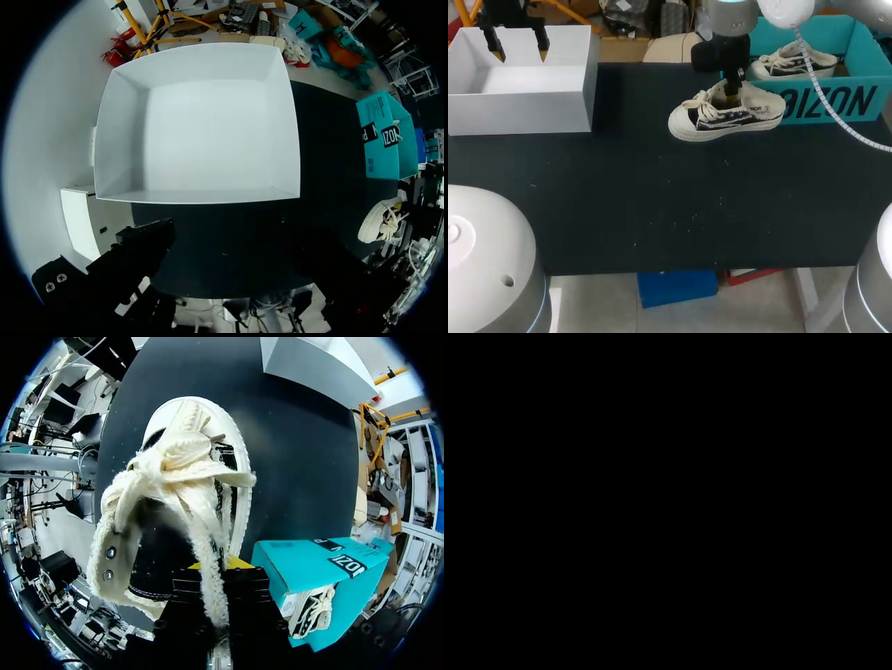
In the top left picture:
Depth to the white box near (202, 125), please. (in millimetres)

That's 343 millimetres.

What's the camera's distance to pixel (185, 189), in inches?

Somewhere near 13.5 inches.

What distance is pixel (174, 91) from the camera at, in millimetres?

I'd estimate 341 millimetres.

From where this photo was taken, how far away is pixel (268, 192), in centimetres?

It's about 27.6 centimetres away.

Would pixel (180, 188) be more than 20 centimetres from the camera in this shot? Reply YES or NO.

YES

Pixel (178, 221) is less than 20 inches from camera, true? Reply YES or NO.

YES

